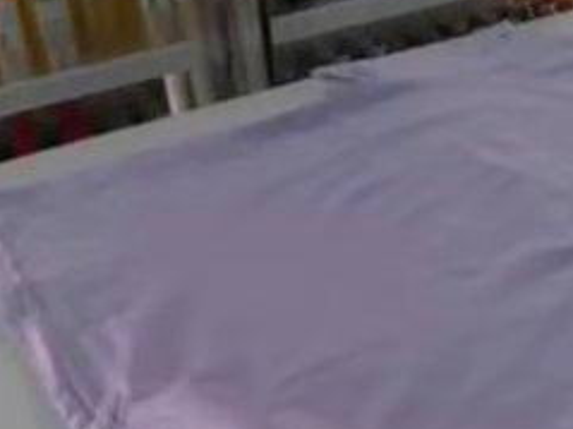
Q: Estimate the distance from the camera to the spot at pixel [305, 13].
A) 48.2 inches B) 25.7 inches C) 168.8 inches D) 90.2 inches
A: A) 48.2 inches
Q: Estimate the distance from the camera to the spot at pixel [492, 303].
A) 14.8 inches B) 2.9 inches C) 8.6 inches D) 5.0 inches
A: A) 14.8 inches
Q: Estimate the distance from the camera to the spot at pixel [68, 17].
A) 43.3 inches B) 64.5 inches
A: A) 43.3 inches
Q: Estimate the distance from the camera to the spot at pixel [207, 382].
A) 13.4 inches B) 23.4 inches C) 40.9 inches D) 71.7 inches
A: A) 13.4 inches
